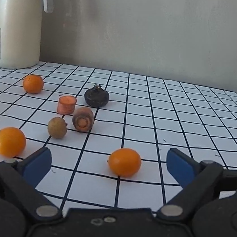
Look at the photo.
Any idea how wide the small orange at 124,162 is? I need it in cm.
Somewhere near 3.5 centimeters.
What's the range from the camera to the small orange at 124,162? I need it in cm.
Around 20.6 centimeters.
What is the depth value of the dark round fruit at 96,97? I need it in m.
0.358 meters or so.
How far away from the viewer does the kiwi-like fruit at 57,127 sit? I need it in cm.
25.4 centimeters, roughly.
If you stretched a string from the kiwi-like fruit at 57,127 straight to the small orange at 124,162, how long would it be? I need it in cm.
roughly 9.7 centimeters
